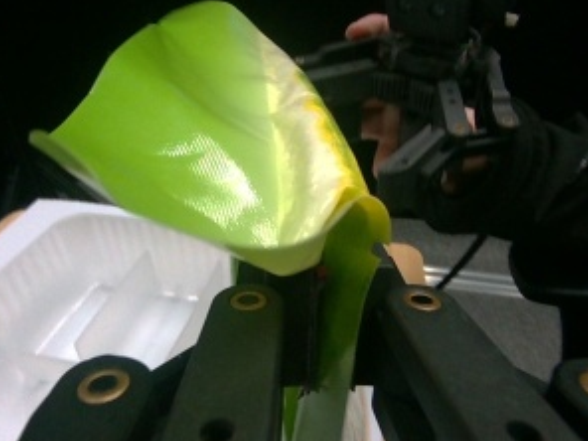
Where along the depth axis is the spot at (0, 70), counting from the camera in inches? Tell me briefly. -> Its depth is about 48.2 inches.
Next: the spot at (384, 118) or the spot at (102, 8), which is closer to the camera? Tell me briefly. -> The spot at (384, 118) is nearer the lens.
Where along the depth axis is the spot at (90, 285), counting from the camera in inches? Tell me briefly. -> About 18.2 inches from the camera.
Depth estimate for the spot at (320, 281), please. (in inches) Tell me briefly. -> 3.3 inches from the camera.
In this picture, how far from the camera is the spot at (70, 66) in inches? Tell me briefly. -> Estimated at 46.9 inches.
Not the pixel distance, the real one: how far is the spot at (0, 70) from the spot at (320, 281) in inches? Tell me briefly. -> Approximately 59.4 inches.
